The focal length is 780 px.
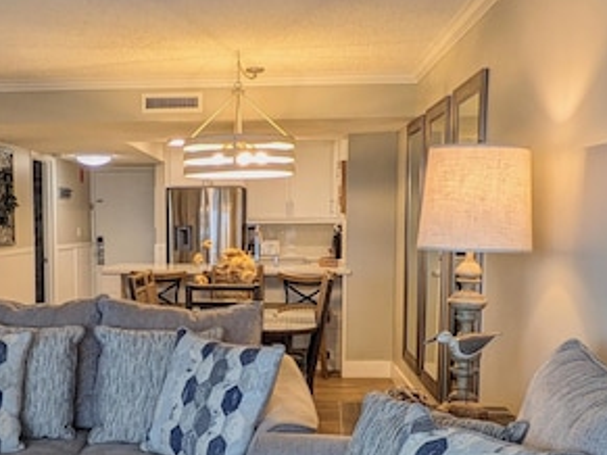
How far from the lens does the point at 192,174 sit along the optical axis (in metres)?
4.65

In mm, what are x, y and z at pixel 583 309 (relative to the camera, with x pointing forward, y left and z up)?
(2588, -859, -266)

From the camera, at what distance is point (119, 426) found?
2.79m

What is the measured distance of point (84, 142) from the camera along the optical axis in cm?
689

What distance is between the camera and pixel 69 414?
2816 mm

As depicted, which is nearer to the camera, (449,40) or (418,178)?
(449,40)

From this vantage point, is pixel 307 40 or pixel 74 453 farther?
pixel 307 40

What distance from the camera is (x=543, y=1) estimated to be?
3072mm

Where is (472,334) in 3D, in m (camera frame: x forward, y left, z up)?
(2.75, -0.56, -0.37)

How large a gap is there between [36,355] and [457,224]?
1.58m

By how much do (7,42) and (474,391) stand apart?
3.18 metres

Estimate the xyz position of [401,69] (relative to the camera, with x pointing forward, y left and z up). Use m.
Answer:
(5.42, -0.62, 1.02)

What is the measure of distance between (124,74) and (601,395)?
423 centimetres

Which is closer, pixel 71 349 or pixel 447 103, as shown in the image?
pixel 71 349

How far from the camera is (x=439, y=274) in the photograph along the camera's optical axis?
4796 millimetres

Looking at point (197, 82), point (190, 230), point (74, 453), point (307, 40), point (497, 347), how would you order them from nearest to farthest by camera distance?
point (74, 453), point (497, 347), point (307, 40), point (197, 82), point (190, 230)

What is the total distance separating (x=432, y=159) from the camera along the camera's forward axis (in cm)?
278

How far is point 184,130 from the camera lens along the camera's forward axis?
5.90m

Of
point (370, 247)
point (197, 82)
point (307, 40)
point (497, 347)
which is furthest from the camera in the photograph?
point (370, 247)

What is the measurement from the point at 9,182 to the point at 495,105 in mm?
4845

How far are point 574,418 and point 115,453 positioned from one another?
1.54 meters

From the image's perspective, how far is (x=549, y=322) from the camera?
2891mm

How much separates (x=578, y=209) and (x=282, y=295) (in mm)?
4792
